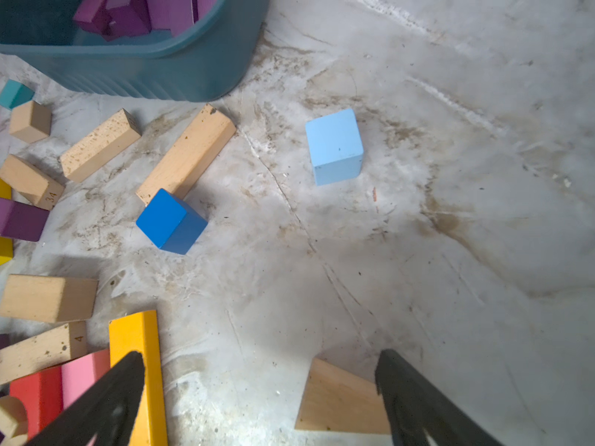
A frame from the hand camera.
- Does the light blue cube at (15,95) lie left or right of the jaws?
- left
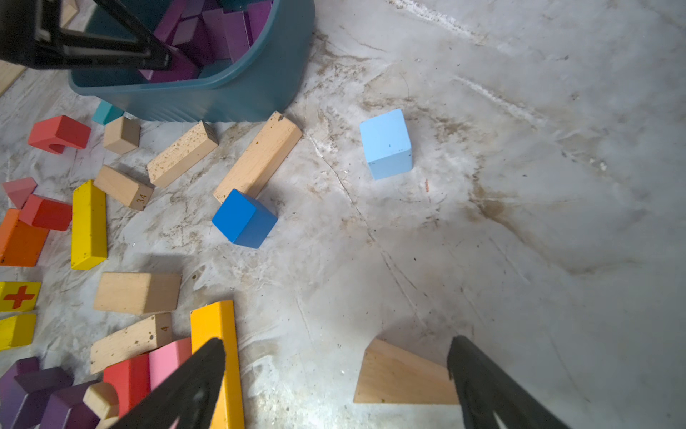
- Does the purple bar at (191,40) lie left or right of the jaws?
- left
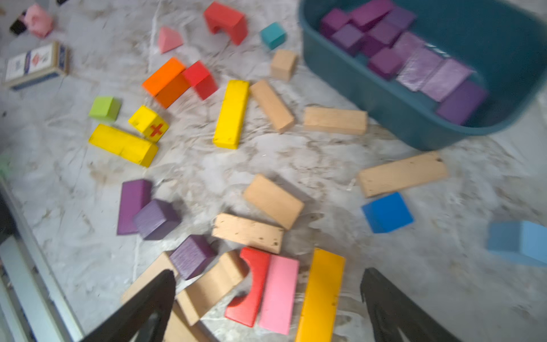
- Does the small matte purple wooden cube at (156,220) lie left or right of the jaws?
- left
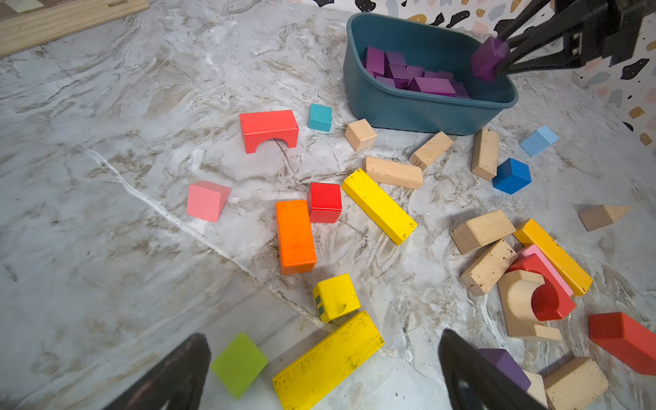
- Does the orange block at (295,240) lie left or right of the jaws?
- left
